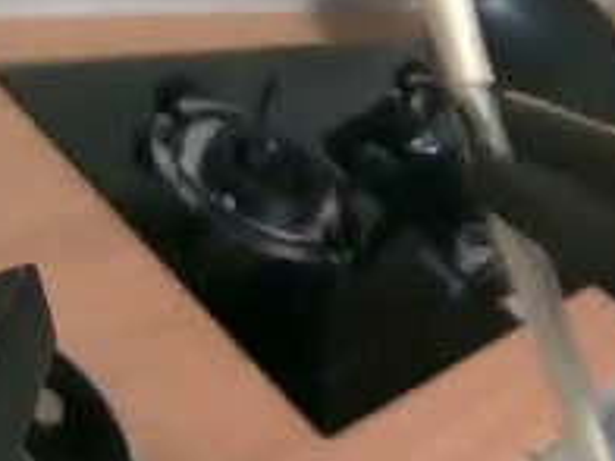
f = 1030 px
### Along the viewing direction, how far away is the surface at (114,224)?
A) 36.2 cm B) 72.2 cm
B

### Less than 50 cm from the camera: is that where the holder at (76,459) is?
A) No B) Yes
B

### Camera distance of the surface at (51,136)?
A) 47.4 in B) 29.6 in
B

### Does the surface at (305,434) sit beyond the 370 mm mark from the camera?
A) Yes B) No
A

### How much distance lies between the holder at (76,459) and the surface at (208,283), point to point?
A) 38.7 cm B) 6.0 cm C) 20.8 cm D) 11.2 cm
A

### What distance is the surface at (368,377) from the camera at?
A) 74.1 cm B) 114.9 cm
A

